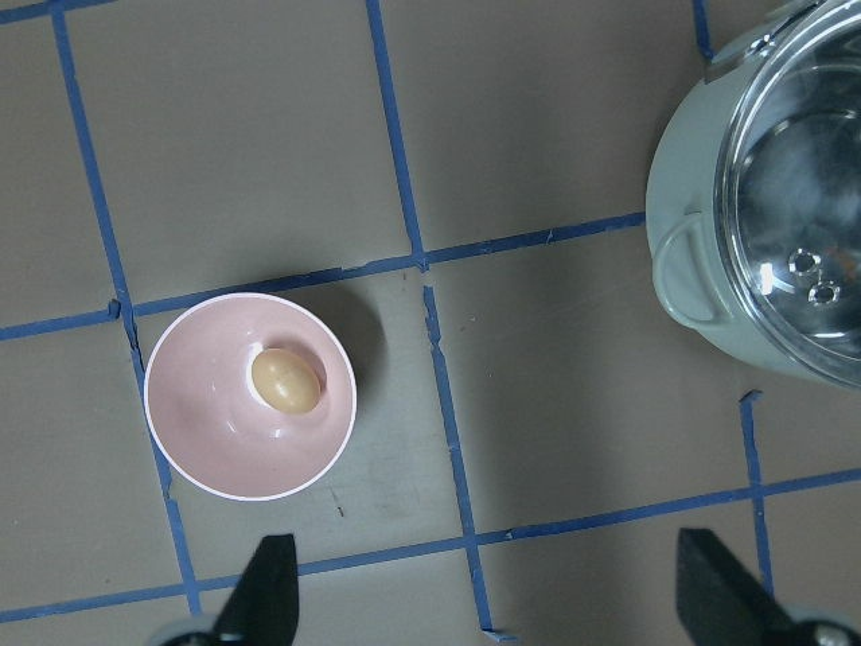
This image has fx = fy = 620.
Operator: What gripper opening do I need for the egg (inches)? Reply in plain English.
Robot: A grasp on the egg requires a jaw opening of about 2.2in.
